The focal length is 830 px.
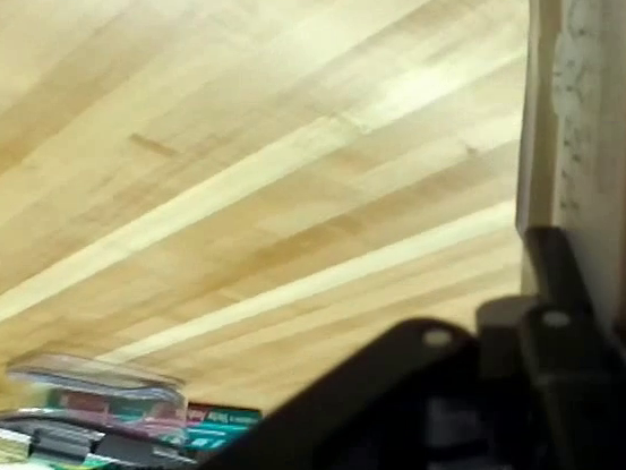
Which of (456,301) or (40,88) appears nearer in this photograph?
(40,88)

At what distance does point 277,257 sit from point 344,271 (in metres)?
0.05

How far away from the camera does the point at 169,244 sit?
1.812 feet

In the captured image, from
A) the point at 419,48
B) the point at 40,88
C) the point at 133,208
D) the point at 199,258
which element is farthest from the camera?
the point at 199,258

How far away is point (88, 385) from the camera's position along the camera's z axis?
0.89 metres

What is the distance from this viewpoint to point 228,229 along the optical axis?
52.6 centimetres

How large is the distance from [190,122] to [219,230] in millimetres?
124

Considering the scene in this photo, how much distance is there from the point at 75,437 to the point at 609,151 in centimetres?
77.8

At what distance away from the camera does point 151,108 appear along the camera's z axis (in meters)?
0.41

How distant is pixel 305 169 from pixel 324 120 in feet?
0.17

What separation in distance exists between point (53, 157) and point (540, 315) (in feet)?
1.24

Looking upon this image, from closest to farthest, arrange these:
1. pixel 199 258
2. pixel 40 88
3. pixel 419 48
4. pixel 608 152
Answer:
pixel 608 152
pixel 419 48
pixel 40 88
pixel 199 258

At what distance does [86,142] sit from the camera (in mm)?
441

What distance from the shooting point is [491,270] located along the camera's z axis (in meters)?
0.55

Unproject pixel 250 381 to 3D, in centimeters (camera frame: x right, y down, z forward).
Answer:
(-6.0, 14.7, 86.6)

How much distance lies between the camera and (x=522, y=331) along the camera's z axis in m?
0.12

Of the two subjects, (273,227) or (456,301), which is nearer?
(273,227)

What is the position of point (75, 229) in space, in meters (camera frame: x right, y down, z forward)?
(-0.143, -0.004, 0.544)

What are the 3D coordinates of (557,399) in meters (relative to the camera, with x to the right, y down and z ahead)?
(0.029, 0.020, 0.097)

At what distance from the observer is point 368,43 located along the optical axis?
1.118ft

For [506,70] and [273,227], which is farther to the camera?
[273,227]

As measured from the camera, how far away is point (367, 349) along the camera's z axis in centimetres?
11.9

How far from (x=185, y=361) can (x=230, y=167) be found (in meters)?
0.40
